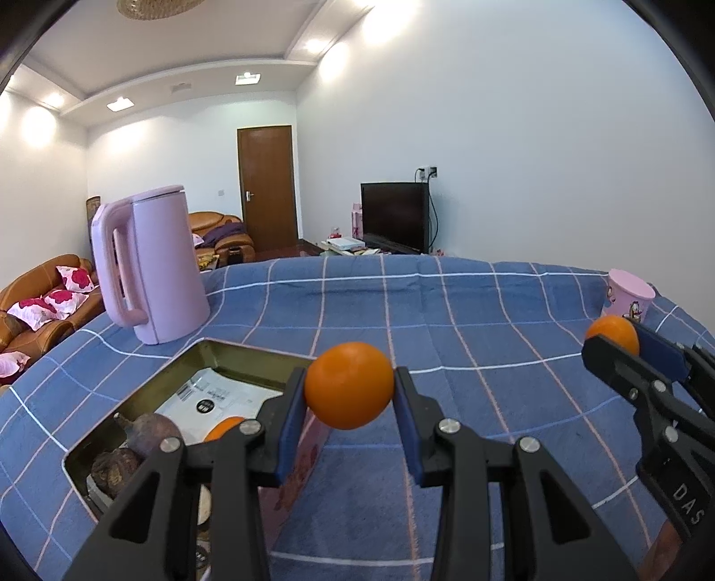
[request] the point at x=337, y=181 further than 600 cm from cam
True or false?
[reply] False.
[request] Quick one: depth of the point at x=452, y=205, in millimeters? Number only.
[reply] 1480
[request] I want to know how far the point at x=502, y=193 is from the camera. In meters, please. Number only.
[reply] 1.136
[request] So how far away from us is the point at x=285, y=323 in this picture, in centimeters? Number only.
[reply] 36.9
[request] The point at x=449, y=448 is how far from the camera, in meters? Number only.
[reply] 0.069
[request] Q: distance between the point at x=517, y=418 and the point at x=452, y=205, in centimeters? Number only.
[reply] 154.1
